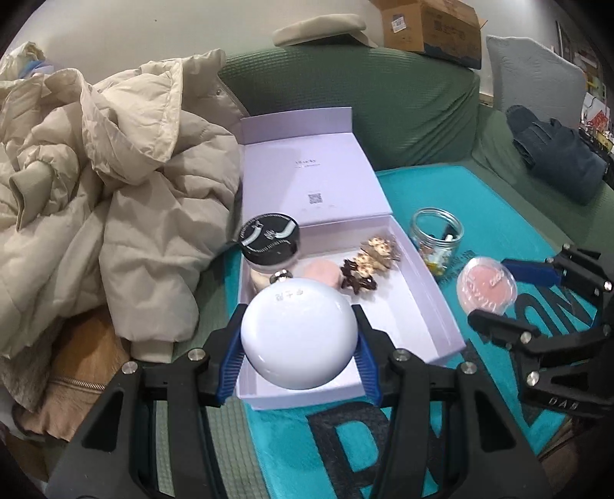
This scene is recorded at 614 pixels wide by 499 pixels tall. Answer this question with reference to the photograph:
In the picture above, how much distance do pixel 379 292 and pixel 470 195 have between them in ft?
1.181

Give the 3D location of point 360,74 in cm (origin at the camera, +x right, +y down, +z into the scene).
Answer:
(13.1, -37.5, 40.2)

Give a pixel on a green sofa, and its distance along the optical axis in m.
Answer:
(403, 100), 0.461 m

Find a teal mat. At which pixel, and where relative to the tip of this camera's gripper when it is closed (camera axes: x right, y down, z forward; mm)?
[491, 200], offset (448, -144, 279)

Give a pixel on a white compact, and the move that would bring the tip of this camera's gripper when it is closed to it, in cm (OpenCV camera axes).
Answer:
[297, 332], offset (-0.1, -0.2, -4.4)

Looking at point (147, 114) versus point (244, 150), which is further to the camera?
point (244, 150)

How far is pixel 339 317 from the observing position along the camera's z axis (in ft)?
0.296

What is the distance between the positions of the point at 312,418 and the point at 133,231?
0.292 m

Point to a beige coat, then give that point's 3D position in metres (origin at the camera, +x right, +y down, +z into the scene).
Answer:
[115,200], at (-0.239, -0.061, 0.234)

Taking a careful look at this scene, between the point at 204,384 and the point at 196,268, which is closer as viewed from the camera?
the point at 204,384

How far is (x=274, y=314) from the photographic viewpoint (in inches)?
3.56

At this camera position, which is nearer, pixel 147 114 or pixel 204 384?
pixel 204 384

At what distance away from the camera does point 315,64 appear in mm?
371

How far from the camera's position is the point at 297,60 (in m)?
0.358

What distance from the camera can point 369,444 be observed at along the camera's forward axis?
16.7 cm

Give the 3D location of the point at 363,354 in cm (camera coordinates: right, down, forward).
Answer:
(2.6, 4.3, 8.6)

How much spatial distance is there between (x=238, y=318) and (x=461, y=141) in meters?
0.827

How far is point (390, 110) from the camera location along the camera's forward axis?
47.4 cm

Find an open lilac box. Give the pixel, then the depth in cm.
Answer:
[441, 319], 21.9 cm

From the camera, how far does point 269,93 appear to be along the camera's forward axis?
0.393m

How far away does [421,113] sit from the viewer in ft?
1.622

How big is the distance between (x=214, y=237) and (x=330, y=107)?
1.194 feet
